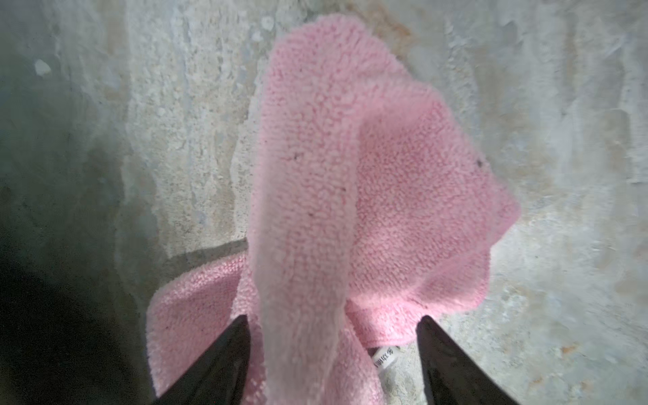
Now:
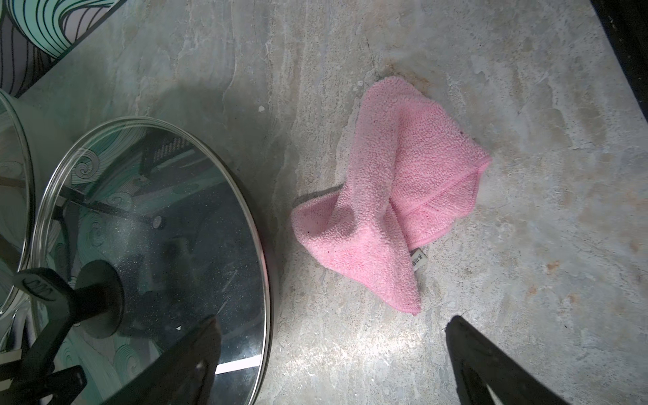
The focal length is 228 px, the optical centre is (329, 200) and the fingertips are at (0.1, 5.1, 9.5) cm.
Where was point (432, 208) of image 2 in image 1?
[417, 304]
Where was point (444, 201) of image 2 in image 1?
[439, 292]
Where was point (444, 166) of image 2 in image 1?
[445, 234]
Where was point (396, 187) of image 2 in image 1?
[352, 275]
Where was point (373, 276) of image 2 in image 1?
out of view
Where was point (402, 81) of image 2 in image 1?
[362, 34]
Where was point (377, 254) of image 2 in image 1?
out of view
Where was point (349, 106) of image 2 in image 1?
[247, 77]
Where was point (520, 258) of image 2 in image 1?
[528, 341]
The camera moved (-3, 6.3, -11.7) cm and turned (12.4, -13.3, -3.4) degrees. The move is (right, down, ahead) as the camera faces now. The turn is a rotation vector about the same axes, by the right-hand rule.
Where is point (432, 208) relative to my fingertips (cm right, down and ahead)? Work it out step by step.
In image 1: (417, 304)
Lens distortion: small
Without the rotation = (417, 304) rotated by (-12.4, 13.3, 3.4) degrees = (495, 402)
Disparity in y = 402 − 208 = 194 px
Pixels from centre = 402 − 200 = 202 px
Depth = (focal length × move down − pixels from centre × move ahead) ÷ disparity = (228 × 6.3 − 202 × (-11.7)) ÷ 194 = (1436.4 − (-2363.4)) ÷ 194 = 3799.8 ÷ 194 = 19.6 cm
Right of the camera = (x − centre x) × depth ÷ focal length = (432 − 329) × 19.6 ÷ 228 = 8.9 cm
Down from the camera = (y − centre y) × depth ÷ focal length = (208 − 200) × 19.6 ÷ 228 = 0.7 cm
From the fingertips = (right, down, depth) − fingertips = (8.9, 0.7, 19.6) − (0.1, 5.1, 9.5) = (8.8, -4.4, 10.1) cm
Between the fingers? no
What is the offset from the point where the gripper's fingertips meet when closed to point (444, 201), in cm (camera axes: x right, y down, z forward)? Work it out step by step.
In image 1: (439, 292)
Lens distortion: small
Without the rotation = (439, 292) rotated by (-12.4, 13.3, 3.4) degrees = (528, 390)
Disparity in y = 390 − 201 = 189 px
Pixels from centre = 390 − 200 = 190 px
Depth = (focal length × move down − pixels from centre × move ahead) ÷ disparity = (228 × 6.3 − 190 × (-11.7)) ÷ 189 = (1436.4 − (-2223)) ÷ 189 = 3659.4 ÷ 189 = 19.4 cm
Right of the camera = (x − centre x) × depth ÷ focal length = (444 − 329) × 19.4 ÷ 228 = 9.8 cm
Down from the camera = (y − centre y) × depth ÷ focal length = (201 − 200) × 19.4 ÷ 228 = 0.1 cm
From the fingertips = (right, down, depth) − fingertips = (9.8, 0.1, 19.4) − (0.1, 5.1, 9.5) = (9.7, -5.0, 9.9) cm
Between the fingers? no
